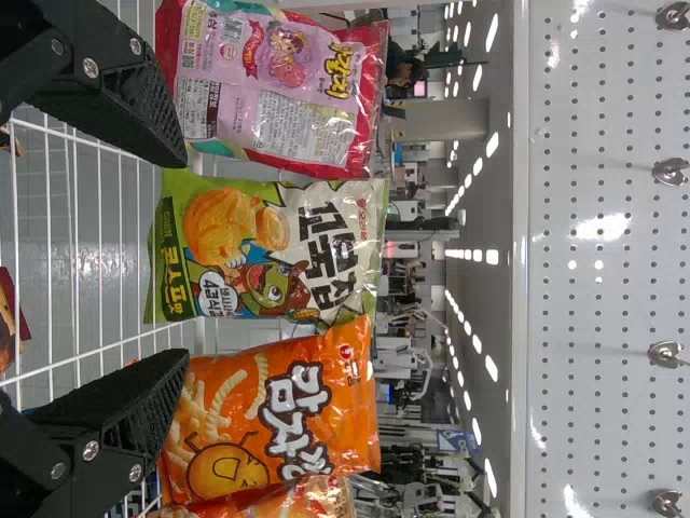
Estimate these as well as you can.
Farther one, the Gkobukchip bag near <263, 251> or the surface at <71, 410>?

the Gkobukchip bag near <263, 251>

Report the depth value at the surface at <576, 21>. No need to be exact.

approximately 41 centimetres

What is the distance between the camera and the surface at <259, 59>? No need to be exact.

approximately 40 centimetres

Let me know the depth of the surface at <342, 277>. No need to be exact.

approximately 43 centimetres

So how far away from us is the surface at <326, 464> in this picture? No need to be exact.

approximately 42 centimetres

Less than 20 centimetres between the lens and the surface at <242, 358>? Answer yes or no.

no

